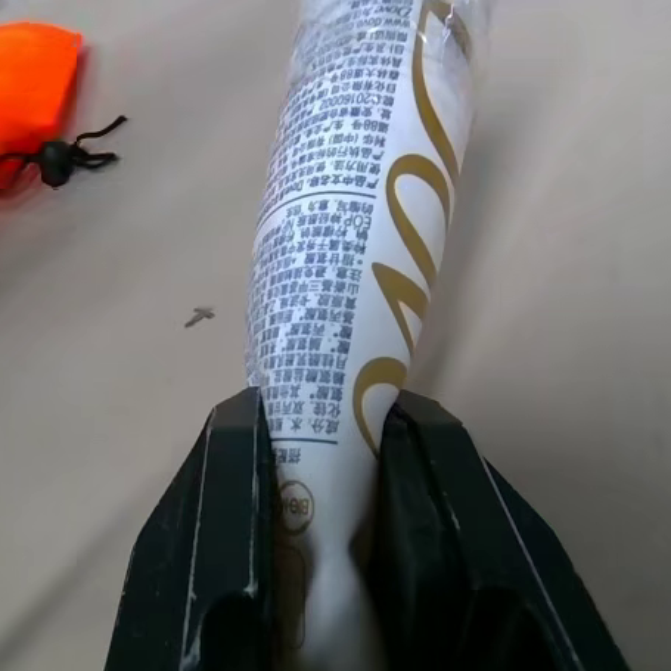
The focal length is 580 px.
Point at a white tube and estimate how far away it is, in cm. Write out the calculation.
Location: (375, 121)
Endpoints: (248, 334), (410, 357)
Span in pixels = √((410 - 248)² + (357 - 334)²) = 164 px
True span ≈ 2.3 cm
Distance = focal length × true span / span in pixels = 580 × 2.3 / 164 = 8.1 cm
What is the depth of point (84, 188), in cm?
24.1
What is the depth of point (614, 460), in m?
0.096
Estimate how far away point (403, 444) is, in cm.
7.3
